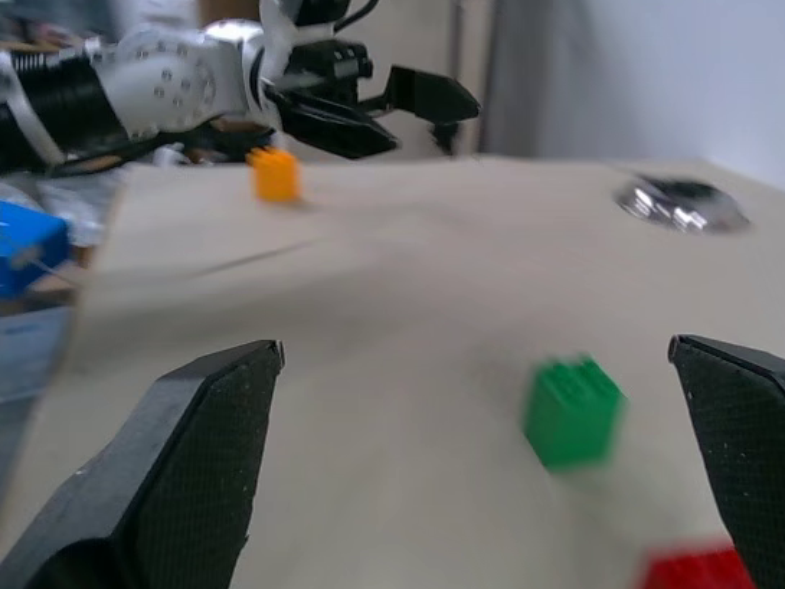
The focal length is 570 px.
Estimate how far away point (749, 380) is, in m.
0.08
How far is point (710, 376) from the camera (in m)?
0.09
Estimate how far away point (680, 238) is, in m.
0.57
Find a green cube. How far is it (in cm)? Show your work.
Pixel: (573, 406)
Edge pixels: (555, 469), (589, 358)
Span in the image = sqrt((589 - 555)**2 + (469 - 358)**2) = 116 px
True span ~ 5.4 cm
Depth = focal length * true span / span in the image = 570 * 5.4 / 116 = 26.5 cm
